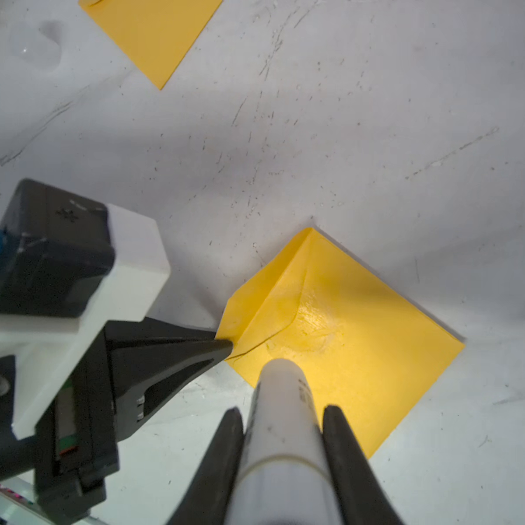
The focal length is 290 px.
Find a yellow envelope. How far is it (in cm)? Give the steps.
Position in the image: (316, 312)
Edge pixels: (248, 280), (412, 406)
Size in pixels = √((412 - 248)² + (406 - 280)²) = 207 px
Physical size ≈ 12.8 cm
Distance = focal length × physical size / size in pixels = 290 × 12.8 / 207 = 17.9 cm
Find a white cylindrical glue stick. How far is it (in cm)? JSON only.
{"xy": [283, 491], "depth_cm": 6.0}
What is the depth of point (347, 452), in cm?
7.1
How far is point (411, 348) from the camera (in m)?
0.182
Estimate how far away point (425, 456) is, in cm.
18.1
